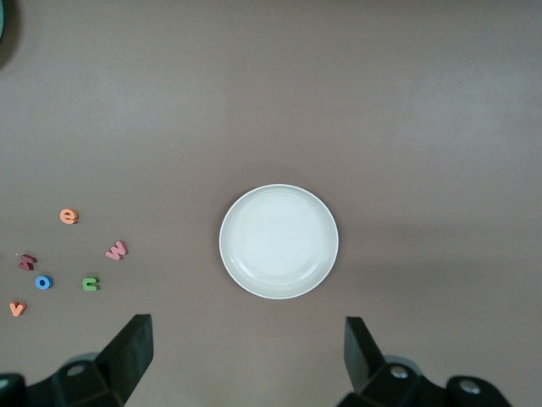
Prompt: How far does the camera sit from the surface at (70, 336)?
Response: 60 centimeters

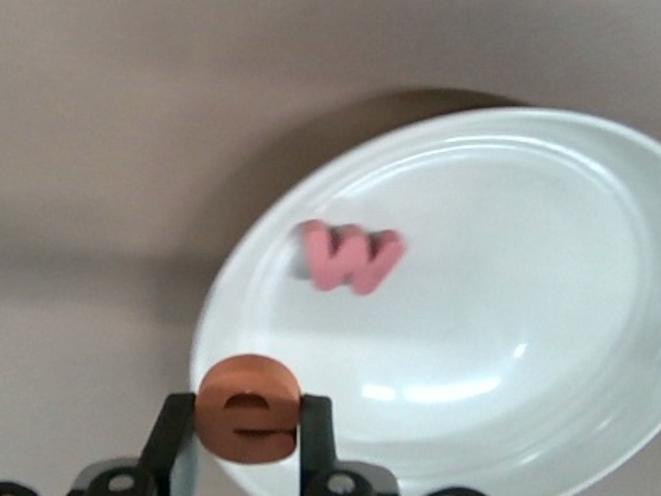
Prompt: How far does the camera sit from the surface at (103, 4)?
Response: 18 centimeters

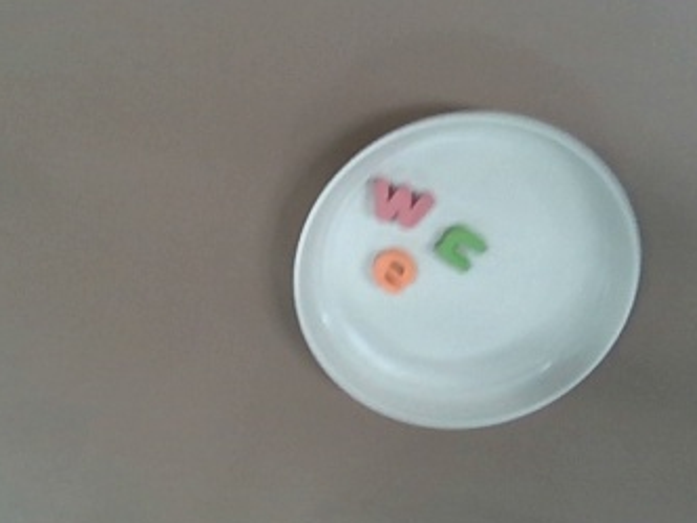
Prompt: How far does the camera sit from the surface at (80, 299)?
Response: 50 centimeters

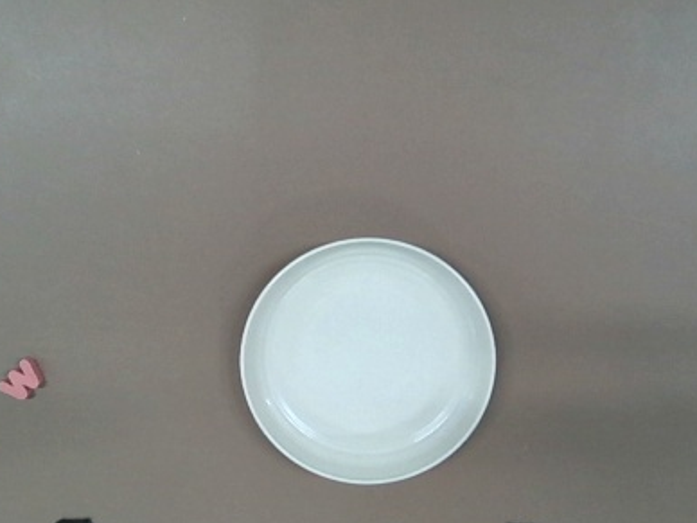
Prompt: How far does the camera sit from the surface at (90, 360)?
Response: 57 centimeters

